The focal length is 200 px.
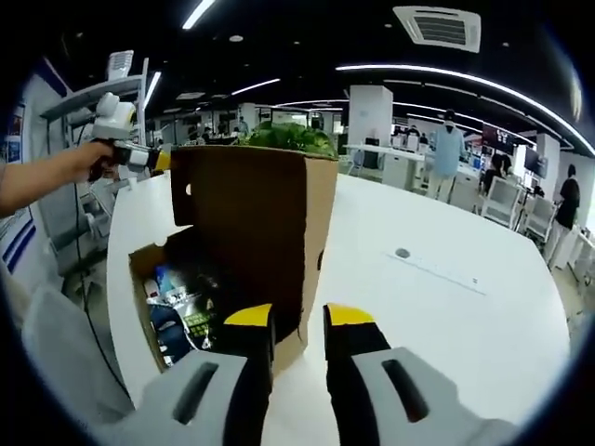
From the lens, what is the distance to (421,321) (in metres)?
0.249

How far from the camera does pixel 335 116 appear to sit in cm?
535.8

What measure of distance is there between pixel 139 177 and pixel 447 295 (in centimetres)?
235.1

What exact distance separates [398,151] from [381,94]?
2.550 metres

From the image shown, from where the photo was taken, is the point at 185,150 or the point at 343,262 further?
the point at 343,262

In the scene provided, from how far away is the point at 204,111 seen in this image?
203.84 inches

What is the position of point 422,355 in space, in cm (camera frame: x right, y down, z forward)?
(18.2, 19.9, 19.2)

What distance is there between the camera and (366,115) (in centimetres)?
464.4

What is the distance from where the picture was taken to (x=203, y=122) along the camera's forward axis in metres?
5.328

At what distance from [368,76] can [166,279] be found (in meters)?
5.527

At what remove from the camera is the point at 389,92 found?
169.06 inches

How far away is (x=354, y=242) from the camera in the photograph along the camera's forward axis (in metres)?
0.473

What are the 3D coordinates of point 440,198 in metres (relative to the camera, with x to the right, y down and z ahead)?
(1.879, -0.286, 2.095)

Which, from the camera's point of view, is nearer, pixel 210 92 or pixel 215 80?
pixel 215 80

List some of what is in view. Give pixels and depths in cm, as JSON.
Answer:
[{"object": "box", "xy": [149, 268], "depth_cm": 28.7}, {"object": "round grommet", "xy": [402, 252], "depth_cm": 43.0}]

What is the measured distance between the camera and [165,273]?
295mm

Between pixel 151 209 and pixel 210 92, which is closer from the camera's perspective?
pixel 151 209

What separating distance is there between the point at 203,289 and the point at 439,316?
15.60 inches
